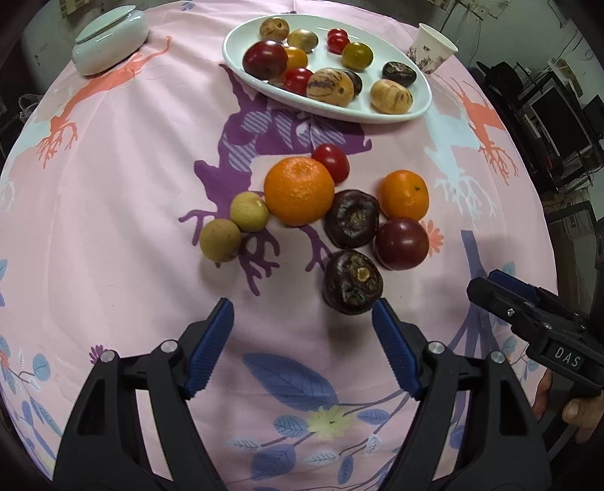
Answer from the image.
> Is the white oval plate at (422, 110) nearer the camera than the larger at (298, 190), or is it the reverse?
the larger
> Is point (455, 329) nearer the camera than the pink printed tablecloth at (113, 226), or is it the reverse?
the pink printed tablecloth at (113, 226)
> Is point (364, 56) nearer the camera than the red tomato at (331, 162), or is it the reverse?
the red tomato at (331, 162)
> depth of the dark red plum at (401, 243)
5.7 in
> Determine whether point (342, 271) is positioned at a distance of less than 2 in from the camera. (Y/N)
N
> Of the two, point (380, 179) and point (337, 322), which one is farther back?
point (380, 179)
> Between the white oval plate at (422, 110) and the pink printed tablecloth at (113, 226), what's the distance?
12.1 in
